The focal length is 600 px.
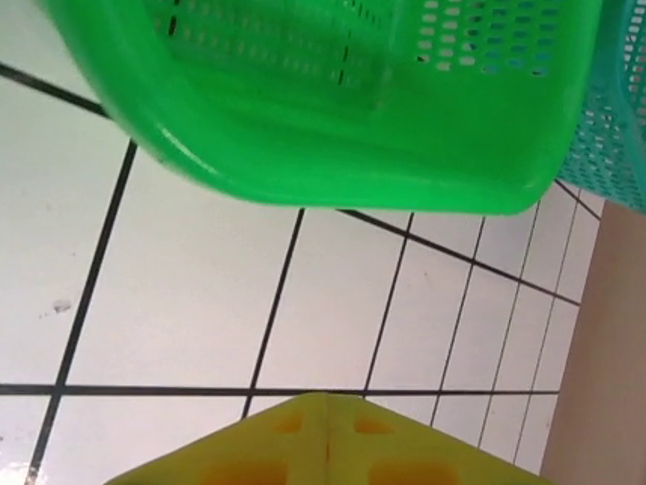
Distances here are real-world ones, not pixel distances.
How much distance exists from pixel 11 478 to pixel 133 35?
17.3 cm

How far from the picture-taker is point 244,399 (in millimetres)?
290

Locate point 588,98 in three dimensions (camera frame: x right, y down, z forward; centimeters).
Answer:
(15.6, -8.5, 34.6)

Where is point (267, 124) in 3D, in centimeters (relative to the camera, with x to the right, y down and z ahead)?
(-1.4, -3.0, 14.9)

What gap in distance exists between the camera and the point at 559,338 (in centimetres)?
63.8

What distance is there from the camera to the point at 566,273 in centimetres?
62.3

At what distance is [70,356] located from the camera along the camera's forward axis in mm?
216

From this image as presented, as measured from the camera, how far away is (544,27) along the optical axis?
0.28 m

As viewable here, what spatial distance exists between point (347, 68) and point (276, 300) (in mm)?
121

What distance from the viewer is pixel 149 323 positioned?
0.24 m

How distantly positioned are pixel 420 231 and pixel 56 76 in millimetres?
248

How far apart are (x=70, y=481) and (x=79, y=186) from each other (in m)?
0.11

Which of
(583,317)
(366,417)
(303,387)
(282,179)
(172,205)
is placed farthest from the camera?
(583,317)

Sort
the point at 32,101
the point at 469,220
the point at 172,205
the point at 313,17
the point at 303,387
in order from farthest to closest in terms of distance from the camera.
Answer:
the point at 469,220, the point at 303,387, the point at 313,17, the point at 172,205, the point at 32,101

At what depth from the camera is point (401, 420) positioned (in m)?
0.08

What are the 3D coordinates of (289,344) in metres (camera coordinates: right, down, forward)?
(-0.017, 0.052, 0.308)

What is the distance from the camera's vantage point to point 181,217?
24.1cm

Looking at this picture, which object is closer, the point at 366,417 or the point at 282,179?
the point at 366,417

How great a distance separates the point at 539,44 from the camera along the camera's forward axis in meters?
0.29

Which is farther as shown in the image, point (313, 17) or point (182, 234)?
point (313, 17)

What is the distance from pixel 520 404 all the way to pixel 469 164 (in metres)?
0.42
